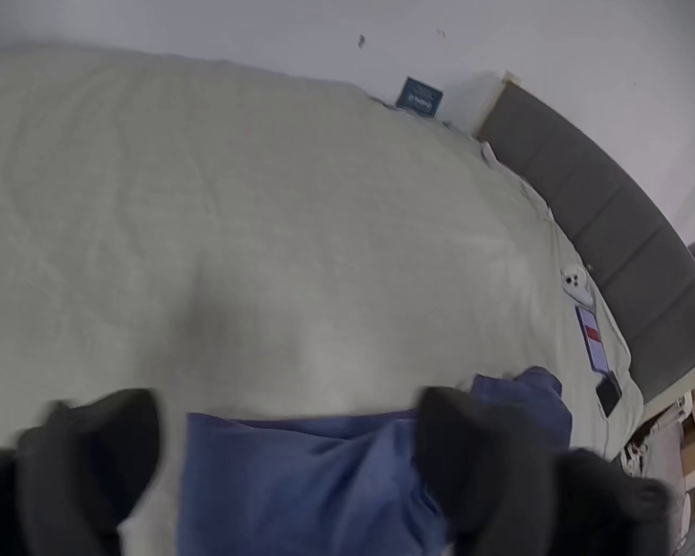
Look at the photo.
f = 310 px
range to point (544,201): 818 millimeters
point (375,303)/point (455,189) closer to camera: point (375,303)
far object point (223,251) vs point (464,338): point (464,338)
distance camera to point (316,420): 243 millimeters
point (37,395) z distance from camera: 138 millimeters
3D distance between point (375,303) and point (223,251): 179 millimeters
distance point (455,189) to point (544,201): 418 millimeters
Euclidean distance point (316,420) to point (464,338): 230 millimeters
